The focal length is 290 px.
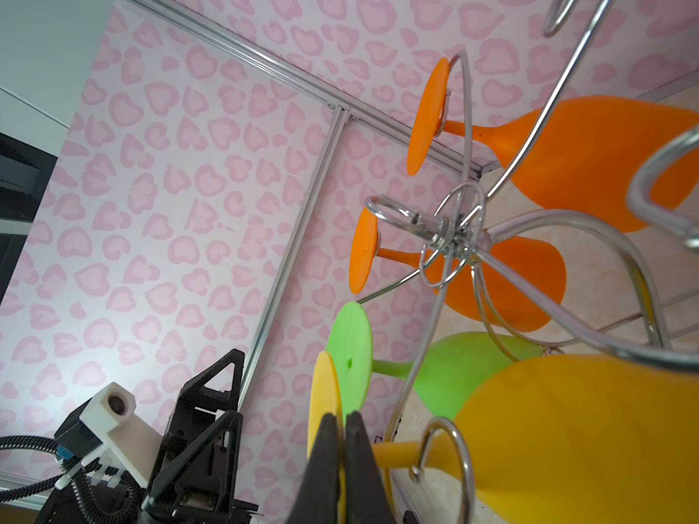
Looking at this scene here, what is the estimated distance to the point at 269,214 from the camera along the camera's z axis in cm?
73.1

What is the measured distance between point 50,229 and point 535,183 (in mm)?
905

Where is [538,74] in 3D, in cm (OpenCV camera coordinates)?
(30.9, -29.0, 49.6)

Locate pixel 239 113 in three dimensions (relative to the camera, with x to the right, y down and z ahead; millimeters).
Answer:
(-272, -339, 707)

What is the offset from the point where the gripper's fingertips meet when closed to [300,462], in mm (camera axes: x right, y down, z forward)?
(-126, 445, 671)

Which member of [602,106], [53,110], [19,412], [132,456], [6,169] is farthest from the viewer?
[6,169]

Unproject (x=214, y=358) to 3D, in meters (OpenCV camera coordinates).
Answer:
(-0.335, 0.223, 0.708)

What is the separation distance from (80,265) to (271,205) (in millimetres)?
448

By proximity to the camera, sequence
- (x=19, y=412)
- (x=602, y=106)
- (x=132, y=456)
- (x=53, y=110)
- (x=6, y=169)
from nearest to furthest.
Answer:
(x=602, y=106) < (x=132, y=456) < (x=19, y=412) < (x=53, y=110) < (x=6, y=169)

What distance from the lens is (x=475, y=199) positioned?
140 mm

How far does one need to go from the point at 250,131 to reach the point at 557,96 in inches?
28.52

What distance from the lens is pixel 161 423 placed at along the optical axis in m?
0.683

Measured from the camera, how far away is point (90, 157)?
643 mm

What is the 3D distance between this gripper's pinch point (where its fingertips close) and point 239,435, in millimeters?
196

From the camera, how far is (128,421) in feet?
0.865

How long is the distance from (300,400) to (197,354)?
28.2 cm

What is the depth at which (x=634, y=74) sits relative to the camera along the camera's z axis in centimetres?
43.8

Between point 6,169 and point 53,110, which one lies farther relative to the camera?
point 6,169

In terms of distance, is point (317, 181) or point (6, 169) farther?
point (6, 169)

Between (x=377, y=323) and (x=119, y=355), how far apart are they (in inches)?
24.84

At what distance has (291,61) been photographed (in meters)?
0.691

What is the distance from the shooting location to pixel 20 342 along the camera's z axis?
616 mm

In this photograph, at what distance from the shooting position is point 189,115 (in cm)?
68.3

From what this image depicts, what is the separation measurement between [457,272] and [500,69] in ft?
1.725

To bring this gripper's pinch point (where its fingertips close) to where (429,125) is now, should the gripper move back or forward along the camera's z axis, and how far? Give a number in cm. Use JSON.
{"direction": "forward", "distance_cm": 11.0}

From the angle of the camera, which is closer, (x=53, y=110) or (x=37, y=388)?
(x=37, y=388)

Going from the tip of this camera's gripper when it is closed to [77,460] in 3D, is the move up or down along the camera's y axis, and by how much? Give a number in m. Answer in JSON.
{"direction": "down", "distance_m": 0.113}
